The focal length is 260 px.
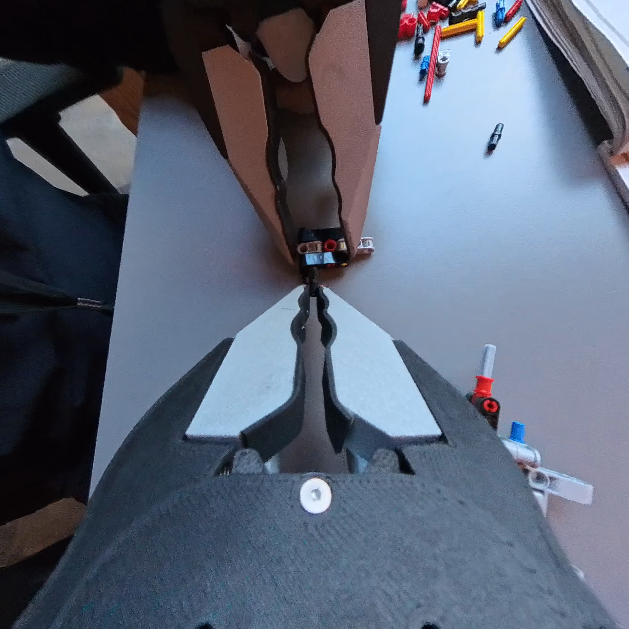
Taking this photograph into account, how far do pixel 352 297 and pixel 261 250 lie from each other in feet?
0.24

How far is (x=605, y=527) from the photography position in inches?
4.57

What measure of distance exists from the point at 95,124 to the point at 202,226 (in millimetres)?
1821

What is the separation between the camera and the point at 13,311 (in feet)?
0.61

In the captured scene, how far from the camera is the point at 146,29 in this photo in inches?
8.61

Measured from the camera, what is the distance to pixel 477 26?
0.605 ft

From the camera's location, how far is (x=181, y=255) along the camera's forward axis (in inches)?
7.92

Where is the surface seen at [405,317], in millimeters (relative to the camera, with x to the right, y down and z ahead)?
(54, 2, 156)

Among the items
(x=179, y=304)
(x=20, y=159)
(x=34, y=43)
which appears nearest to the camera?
(x=179, y=304)

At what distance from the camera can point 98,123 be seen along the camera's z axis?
1.36 meters

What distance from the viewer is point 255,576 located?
4.0 cm

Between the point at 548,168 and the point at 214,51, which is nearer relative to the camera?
the point at 214,51

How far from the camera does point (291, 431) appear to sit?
0.07 m

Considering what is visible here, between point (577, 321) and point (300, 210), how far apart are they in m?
0.17

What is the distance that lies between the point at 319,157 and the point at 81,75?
337 mm

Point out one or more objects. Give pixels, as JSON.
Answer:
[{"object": "small black pin", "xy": [311, 284]}]

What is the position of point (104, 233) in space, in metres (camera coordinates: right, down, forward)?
(-0.233, -0.090, 0.294)

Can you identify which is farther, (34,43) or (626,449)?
(34,43)
